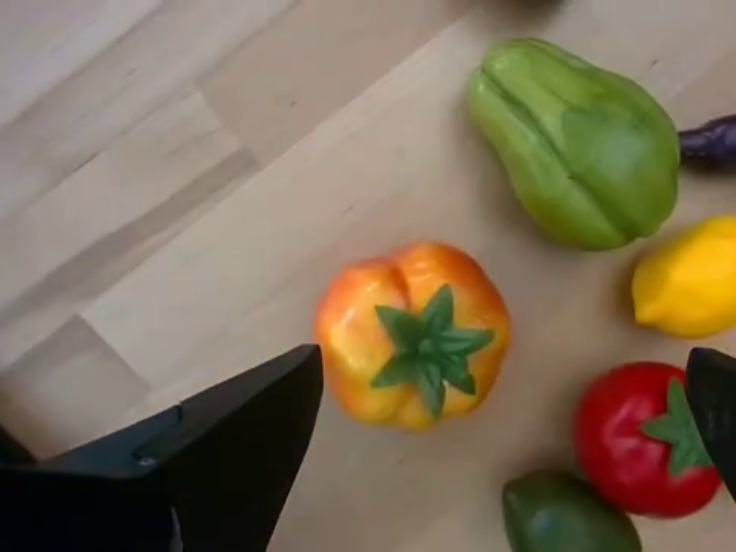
Along its longest axis, the wrinkled green squash at 580,141 measures 9.6 cm.
To fit around the wrinkled green squash at 580,141, the fingers should spread 6.5 cm.
For the orange-and-yellow tomato at 410,331 versus the lemon at 699,273, the deeper object is the lemon.
The distance between the lens and the red tomato at 646,437 is 20.9 cm.
